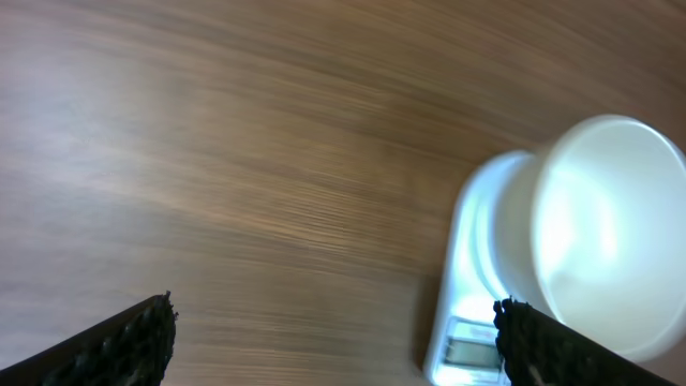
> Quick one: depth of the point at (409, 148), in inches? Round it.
I'd estimate 12 inches.
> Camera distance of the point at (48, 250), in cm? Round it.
Estimated at 23 centimetres.
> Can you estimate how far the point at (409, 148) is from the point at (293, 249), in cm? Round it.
The distance is about 14 centimetres.
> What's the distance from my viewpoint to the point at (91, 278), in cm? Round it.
Its depth is about 24 centimetres.
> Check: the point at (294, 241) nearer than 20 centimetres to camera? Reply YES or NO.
NO.
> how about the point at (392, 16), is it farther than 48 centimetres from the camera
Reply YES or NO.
NO.
